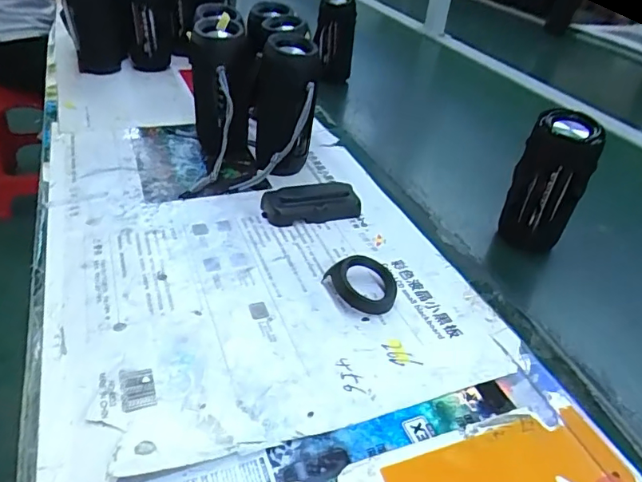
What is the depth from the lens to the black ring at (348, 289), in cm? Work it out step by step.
Edges: (340, 260), (390, 310)
True span across the line of sight: about 6.4 cm
Span in pixels = sqrt((390 - 340)^2 + (310 - 260)^2) = 71 px
Focal length: about 500 px
Distance from the camera = focal length * true span / span in pixels = 500 * 6.4 / 71 = 45.1 cm
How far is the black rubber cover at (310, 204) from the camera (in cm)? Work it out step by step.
Edges: (261, 210), (359, 198)
True span across the line of sight: about 10.9 cm
Span in pixels = sqrt((359 - 261)^2 + (210 - 198)^2) = 99 px
Distance from the camera = focal length * true span / span in pixels = 500 * 10.9 / 99 = 55.1 cm
